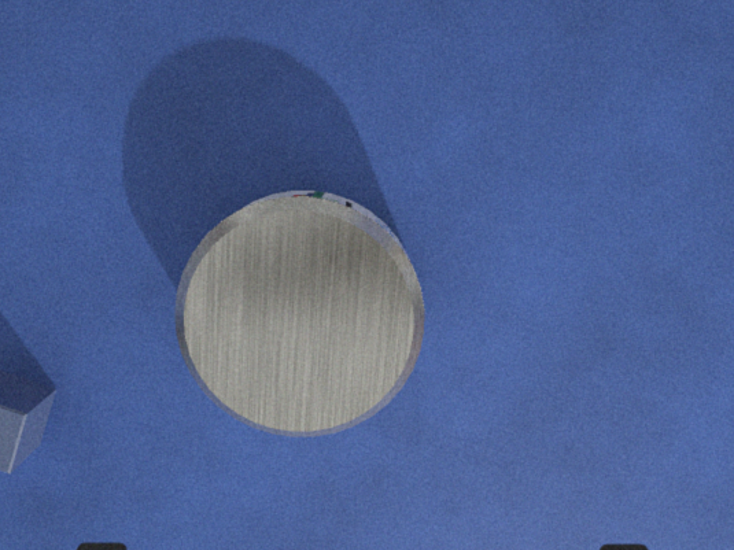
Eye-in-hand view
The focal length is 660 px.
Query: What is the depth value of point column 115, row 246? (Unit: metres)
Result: Approx. 0.251 m
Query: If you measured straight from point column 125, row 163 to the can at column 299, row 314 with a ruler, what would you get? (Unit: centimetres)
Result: Approx. 8.9 cm
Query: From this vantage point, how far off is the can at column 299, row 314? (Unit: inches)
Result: Approx. 8.7 in
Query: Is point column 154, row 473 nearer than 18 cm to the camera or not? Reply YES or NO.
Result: NO
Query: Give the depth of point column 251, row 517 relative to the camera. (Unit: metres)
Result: Approx. 0.275 m
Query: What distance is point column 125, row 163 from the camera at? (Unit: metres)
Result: Approx. 0.245 m
